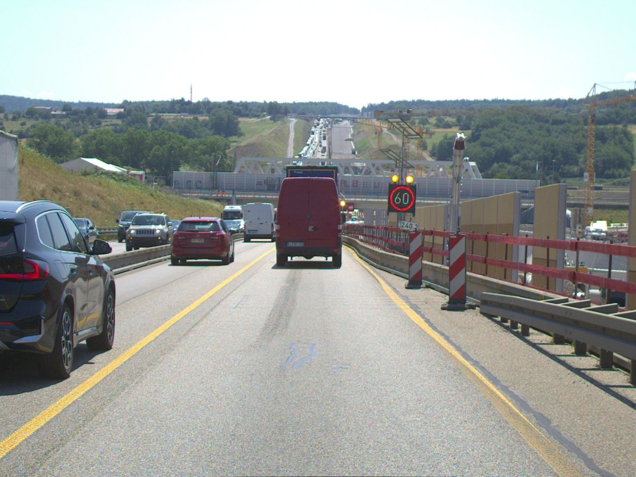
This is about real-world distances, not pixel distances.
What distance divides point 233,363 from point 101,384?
2126mm

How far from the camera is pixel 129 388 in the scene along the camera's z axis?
38.8 feet

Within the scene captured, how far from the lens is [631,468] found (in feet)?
27.0

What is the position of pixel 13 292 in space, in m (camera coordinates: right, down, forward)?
(-2.49, 0.44, 11.18)

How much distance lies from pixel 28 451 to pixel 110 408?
2.01 metres

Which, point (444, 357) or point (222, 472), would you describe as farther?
point (444, 357)

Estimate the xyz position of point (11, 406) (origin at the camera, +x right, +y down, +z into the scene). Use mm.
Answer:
(-2382, 1297, 10614)

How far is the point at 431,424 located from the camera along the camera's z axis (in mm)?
9904

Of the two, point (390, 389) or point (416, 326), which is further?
point (416, 326)

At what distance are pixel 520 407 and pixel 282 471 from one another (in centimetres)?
326

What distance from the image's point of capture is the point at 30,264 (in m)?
11.1

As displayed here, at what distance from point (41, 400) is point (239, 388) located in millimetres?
1778

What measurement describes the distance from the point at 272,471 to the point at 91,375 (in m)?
5.04

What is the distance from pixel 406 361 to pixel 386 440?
4998 mm

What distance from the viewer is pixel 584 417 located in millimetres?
10293

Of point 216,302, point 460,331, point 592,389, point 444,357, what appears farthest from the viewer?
point 216,302

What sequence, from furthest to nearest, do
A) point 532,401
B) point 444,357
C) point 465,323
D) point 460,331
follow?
point 465,323, point 460,331, point 444,357, point 532,401

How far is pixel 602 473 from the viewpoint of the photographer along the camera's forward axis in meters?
8.02

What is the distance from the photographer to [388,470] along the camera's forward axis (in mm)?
8135

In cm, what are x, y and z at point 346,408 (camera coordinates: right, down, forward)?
(22, 133, 1069)

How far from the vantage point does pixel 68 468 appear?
8112 millimetres

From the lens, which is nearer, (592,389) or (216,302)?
(592,389)

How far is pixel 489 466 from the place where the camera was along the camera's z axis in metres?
8.20
